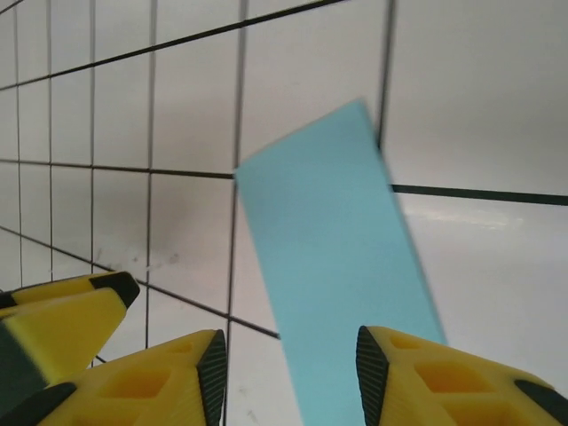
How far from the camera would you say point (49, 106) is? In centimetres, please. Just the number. 40.6
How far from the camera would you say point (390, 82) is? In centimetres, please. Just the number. 17.5
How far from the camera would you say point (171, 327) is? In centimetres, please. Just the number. 29.1
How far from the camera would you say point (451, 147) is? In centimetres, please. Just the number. 16.1
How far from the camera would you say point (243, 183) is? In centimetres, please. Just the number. 23.6
